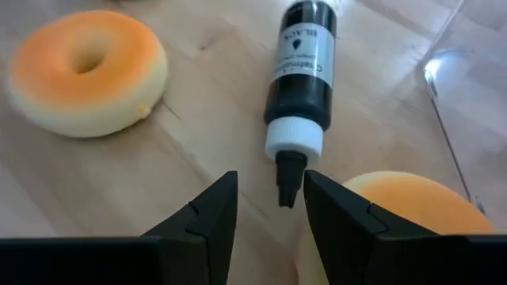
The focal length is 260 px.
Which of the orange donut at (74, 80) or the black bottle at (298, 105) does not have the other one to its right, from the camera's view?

the black bottle

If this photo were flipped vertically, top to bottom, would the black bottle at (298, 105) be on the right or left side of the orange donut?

right

